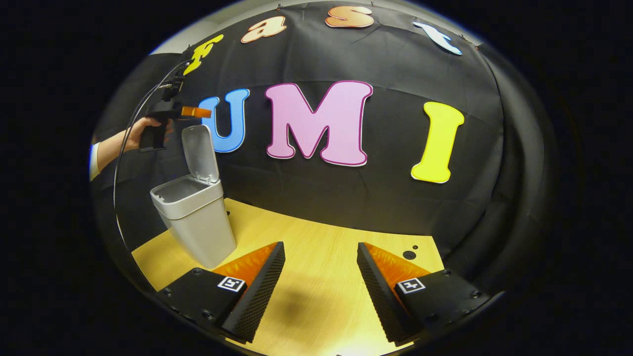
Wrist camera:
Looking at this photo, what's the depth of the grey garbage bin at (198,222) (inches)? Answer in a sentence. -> Measured from the camera, the grey garbage bin at (198,222) is 12.4 inches away.
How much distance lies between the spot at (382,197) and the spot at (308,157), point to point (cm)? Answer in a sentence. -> The distance of the spot at (382,197) from the spot at (308,157) is about 29.7 centimetres.
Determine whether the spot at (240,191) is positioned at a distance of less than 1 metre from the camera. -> Yes.
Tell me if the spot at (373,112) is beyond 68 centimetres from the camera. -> No.
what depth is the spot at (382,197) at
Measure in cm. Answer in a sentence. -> From the lens, the spot at (382,197) is about 51.7 centimetres away.
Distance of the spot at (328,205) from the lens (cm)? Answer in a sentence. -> The camera sees the spot at (328,205) at a depth of 60.0 centimetres.
